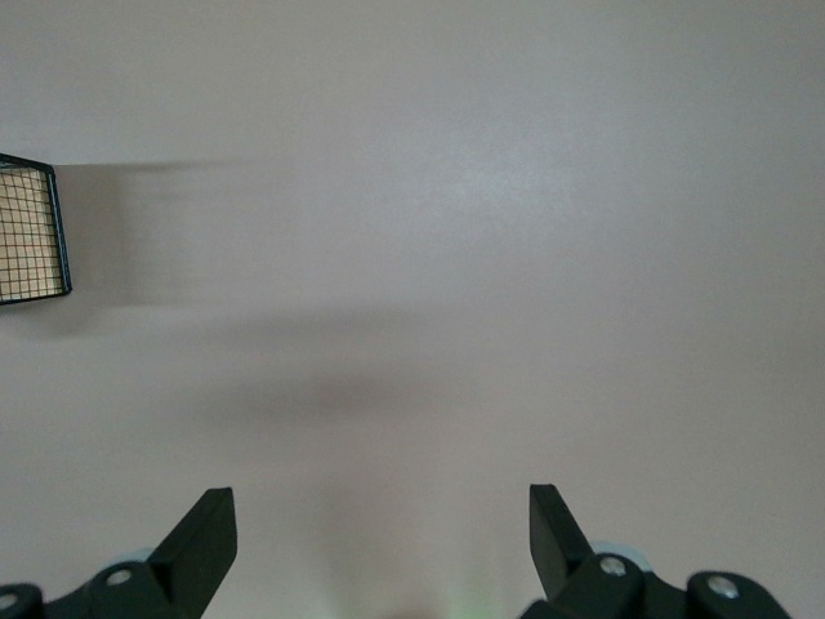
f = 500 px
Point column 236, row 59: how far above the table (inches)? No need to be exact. 0in
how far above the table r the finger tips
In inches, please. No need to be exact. 18in
